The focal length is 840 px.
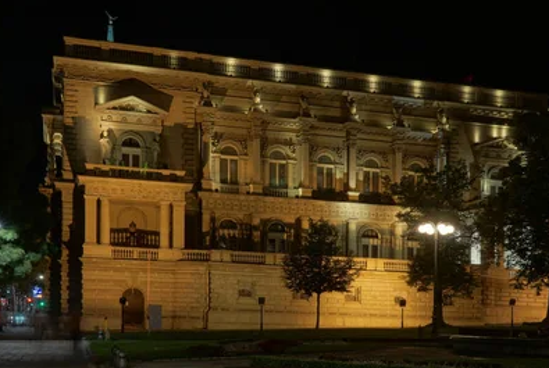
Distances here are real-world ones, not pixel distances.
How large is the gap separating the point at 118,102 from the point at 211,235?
38.1ft

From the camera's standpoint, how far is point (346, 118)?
66.1m

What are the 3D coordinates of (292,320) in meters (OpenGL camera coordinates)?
(1.28, -9.63, -59.32)

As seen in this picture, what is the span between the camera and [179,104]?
2408 inches

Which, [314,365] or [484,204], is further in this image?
[484,204]

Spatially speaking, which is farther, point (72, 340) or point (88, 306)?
point (88, 306)

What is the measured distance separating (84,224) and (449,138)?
1181 inches

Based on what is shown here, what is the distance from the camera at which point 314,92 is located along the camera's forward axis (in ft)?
215

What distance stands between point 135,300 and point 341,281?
1427 centimetres

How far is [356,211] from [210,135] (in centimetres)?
1266

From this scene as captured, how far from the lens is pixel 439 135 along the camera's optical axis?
2668 inches

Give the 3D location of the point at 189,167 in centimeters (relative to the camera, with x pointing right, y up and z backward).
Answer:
(-614, 121, -6088)

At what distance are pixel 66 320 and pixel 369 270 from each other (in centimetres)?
2189

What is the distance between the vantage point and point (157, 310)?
47.1m

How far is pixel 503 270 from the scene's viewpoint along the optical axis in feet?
216

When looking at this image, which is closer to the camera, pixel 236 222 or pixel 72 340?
pixel 72 340

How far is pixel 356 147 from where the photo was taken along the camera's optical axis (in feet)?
216

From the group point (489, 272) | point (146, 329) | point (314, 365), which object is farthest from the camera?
point (489, 272)

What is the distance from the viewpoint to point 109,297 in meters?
56.0

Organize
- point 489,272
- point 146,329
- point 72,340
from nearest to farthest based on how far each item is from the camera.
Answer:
point 72,340 → point 146,329 → point 489,272

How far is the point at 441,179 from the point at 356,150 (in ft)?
34.7

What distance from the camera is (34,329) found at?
59487 millimetres

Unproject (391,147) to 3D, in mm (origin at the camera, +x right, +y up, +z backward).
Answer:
(9343, 2892, -67002)
